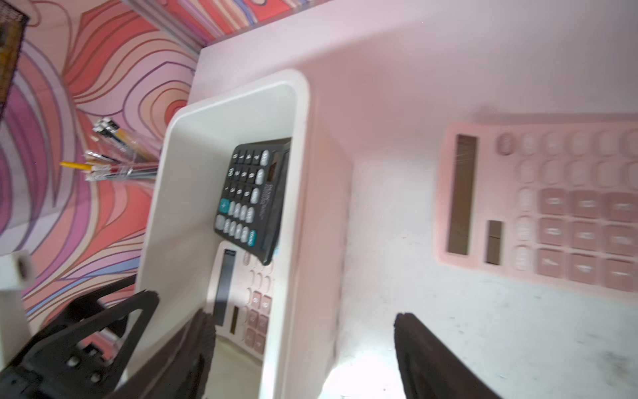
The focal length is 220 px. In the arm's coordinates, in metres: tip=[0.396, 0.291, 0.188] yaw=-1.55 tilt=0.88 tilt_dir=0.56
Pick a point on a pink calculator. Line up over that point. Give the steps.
Pink calculator: at (552, 213)
Spot straight below the gripper: (396, 288)
Gap right in the picture ≈ 0.124 m
Gap up in the picture ≈ 0.060 m
Picture right, in the arm's axes = (cos(yaw), sin(yaw)) = (cos(-1.55), sin(-1.55)) = (0.021, -1.000)
Picture up, in the arm's axes = (-sin(yaw), cos(yaw)) = (1.000, 0.021)
Move = gap right · picture right + gap up · picture up = 0.124 · (0.021, -1.000) + 0.060 · (1.000, 0.021) = (0.063, -0.123) m
New position = tip + move = (0.396, 0.291) + (0.063, -0.123) = (0.459, 0.168) m
Length of the move = √(0.063² + (-0.123)²) = 0.138 m
Lined up before the move (within 0.02 m)? 0.138 ≥ 0.02, so no
